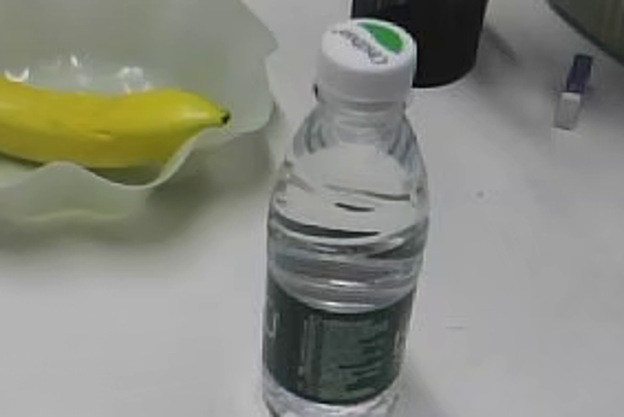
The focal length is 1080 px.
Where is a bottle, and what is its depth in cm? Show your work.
Pixel: (340, 252)
Edge pixels: (267, 226), (425, 233)
Size in pixels = √((425 − 267)² + (233 − 226)²) = 158 px
Actual size ≈ 5.7 cm
Distance from the camera = focal length × actual size ÷ size in pixels = 1080 × 5.7 ÷ 158 = 39.0 cm
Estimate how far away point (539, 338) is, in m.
0.50
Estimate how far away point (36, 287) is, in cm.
50.9
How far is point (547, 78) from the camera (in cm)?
64.5
